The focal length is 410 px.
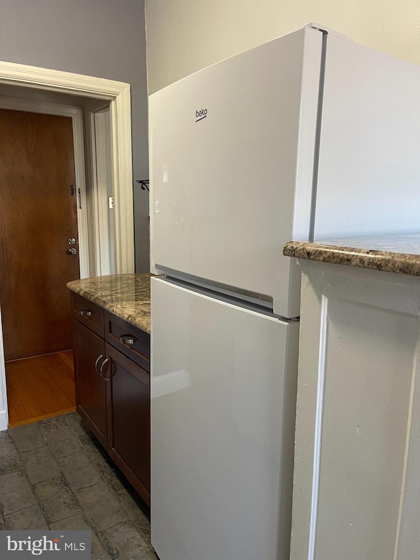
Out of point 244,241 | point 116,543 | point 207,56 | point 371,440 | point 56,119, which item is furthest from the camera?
point 56,119

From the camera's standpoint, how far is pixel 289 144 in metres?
0.79

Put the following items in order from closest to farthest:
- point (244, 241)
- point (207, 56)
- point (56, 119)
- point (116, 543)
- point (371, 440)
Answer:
1. point (371, 440)
2. point (244, 241)
3. point (116, 543)
4. point (207, 56)
5. point (56, 119)

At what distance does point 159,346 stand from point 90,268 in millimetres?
2508

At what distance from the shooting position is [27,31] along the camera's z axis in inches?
85.6

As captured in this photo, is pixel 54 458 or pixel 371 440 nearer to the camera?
pixel 371 440

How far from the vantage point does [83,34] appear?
7.66 feet

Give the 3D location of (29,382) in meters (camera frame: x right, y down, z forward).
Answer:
(-1.35, 0.77, 3.11)

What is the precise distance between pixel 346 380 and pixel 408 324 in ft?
0.52

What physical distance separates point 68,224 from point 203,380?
9.39 feet

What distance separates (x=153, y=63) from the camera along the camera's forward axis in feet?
8.26

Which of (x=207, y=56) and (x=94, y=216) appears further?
(x=94, y=216)

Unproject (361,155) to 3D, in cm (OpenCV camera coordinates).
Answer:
(32, -26, 87)

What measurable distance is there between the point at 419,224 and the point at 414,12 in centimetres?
60

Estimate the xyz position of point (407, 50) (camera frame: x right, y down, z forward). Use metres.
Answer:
(0.56, -0.65, 1.16)

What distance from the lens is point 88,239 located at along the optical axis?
11.9 ft

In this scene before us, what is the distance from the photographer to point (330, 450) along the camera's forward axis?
76 cm

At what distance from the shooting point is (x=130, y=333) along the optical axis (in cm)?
168

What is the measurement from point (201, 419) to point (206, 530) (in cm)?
32

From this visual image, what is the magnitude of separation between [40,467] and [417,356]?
6.95 ft

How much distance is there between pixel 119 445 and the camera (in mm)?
1922

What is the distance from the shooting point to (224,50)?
1889 mm

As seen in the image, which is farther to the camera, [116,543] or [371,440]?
[116,543]
